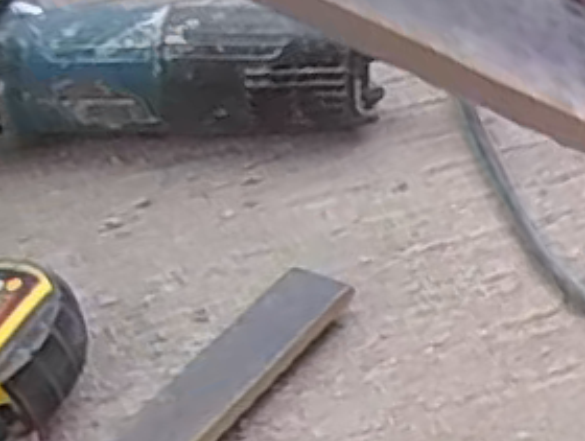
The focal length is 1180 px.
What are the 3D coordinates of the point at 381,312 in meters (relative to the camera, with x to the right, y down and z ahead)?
(0.036, 0.037, 0.485)

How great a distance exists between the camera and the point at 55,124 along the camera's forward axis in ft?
1.869

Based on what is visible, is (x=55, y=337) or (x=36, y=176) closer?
(x=55, y=337)

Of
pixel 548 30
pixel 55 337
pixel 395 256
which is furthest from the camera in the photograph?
pixel 395 256

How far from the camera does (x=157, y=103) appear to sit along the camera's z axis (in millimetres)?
565

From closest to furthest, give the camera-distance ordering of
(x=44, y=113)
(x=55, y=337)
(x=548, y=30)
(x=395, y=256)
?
(x=548, y=30) → (x=55, y=337) → (x=395, y=256) → (x=44, y=113)

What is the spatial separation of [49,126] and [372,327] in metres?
0.194

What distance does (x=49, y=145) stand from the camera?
0.572 meters

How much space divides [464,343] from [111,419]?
0.139 m

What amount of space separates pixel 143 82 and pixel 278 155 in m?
0.073

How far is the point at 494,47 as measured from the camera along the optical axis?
10.16 inches

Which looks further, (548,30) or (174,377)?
(174,377)

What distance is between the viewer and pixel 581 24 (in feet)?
0.970

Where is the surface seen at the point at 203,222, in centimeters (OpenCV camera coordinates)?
(-4.0, 0.1, 54.2)

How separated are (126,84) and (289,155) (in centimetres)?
8.4

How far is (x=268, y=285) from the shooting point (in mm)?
497

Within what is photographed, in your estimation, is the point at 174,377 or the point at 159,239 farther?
the point at 159,239

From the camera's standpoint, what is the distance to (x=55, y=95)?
565 mm

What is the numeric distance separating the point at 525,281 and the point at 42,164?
23.7 cm

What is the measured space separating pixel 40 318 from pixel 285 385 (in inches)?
3.73

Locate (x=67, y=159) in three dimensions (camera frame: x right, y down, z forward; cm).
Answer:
(-10.7, -2.9, 57.2)

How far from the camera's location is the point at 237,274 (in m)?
0.513

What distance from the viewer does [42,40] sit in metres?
0.557
